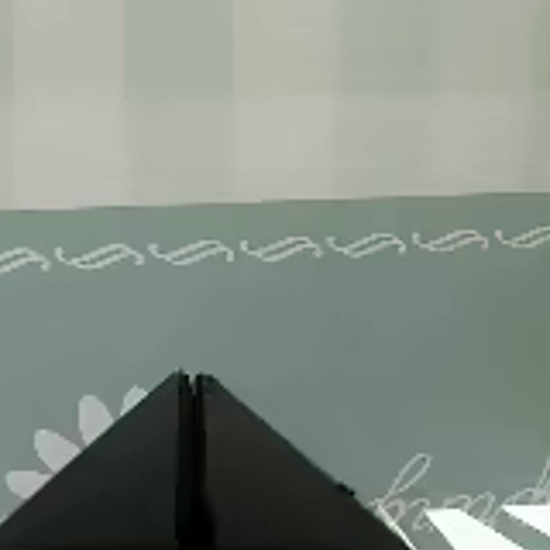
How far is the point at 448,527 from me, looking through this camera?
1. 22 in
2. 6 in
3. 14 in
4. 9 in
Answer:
3. 14 in
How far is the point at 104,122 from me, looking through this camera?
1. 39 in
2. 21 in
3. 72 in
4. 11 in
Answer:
4. 11 in
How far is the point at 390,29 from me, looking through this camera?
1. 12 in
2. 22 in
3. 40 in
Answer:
1. 12 in
